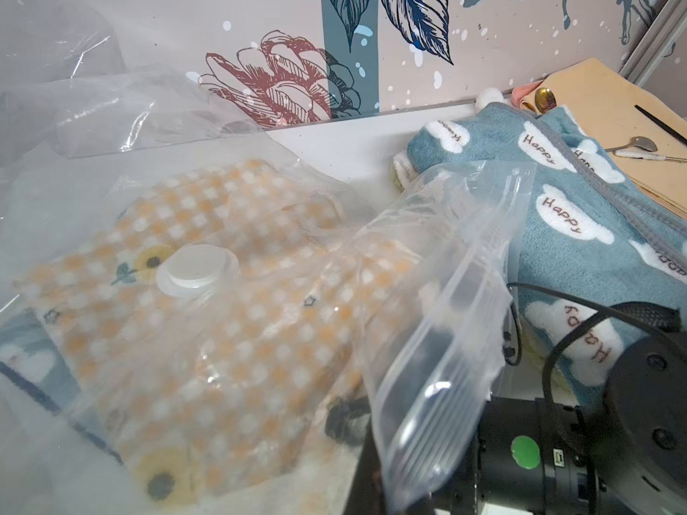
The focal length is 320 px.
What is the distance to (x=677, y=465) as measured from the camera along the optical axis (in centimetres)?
9.1

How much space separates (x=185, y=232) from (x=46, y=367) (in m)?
0.146

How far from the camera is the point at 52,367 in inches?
11.65

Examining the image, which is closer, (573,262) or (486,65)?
(573,262)

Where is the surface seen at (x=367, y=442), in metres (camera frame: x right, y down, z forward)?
(0.007, 0.045, 0.085)

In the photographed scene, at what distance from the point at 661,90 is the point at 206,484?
0.953 metres

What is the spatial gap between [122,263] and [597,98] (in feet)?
2.537

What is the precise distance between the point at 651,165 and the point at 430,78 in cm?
39.2

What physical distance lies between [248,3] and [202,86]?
0.124 m

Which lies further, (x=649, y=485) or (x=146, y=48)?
(x=146, y=48)

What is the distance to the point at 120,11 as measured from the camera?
1.326 ft

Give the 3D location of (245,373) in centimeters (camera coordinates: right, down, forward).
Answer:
(-7.5, 8.6, 26.7)

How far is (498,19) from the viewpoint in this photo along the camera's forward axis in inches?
19.85

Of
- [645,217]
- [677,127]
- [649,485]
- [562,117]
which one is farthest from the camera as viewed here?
[677,127]

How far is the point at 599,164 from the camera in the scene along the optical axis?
0.357 metres

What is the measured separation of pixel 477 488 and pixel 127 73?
0.565 m

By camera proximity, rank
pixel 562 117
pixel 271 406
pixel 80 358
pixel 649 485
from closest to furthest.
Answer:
pixel 649 485
pixel 271 406
pixel 80 358
pixel 562 117

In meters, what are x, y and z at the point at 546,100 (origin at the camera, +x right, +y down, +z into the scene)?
(0.359, -0.259, 0.518)

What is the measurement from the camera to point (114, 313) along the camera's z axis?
0.306m

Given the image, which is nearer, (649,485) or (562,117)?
(649,485)

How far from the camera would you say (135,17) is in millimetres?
412

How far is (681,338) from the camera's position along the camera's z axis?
113 mm

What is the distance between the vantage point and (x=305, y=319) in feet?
0.938
